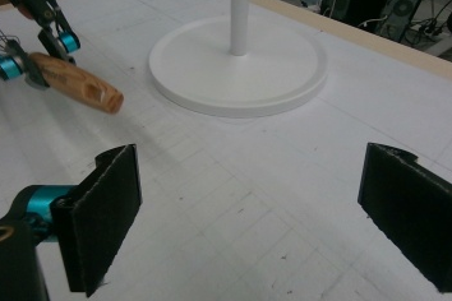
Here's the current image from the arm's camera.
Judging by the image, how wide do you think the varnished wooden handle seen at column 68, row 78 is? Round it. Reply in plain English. The real-world width of the varnished wooden handle seen at column 68, row 78 is close to 0.02 m.
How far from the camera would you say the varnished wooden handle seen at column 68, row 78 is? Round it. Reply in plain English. The depth of the varnished wooden handle seen at column 68, row 78 is 0.20 m.
